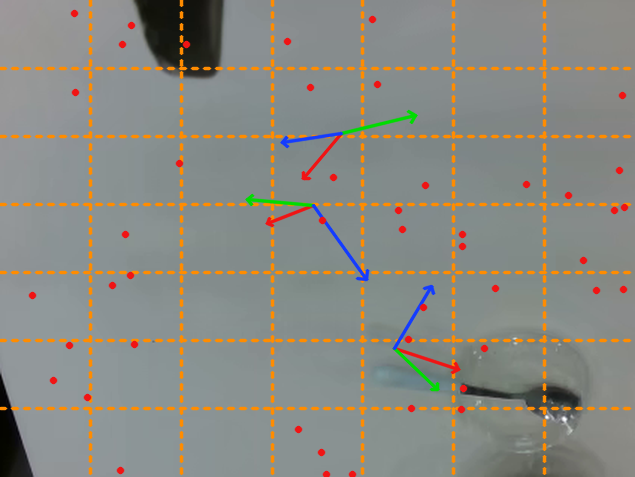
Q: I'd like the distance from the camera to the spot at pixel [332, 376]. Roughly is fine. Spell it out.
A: Five hundred seventy-one millimetres
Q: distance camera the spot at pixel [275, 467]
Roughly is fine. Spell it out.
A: Six hundred eleven millimetres
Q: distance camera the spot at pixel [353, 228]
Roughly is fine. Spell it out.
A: Five hundred twenty millimetres
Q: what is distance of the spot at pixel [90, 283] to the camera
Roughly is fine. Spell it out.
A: Five hundred fifty-one millimetres
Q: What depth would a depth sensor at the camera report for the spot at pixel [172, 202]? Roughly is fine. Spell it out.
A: Five hundred twenty millimetres
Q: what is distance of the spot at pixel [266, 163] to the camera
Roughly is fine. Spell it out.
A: Five hundred four millimetres
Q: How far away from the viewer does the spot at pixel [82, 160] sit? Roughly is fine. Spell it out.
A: Five hundred twelve millimetres
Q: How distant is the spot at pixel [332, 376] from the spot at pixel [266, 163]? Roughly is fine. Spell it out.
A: One hundred forty-nine millimetres
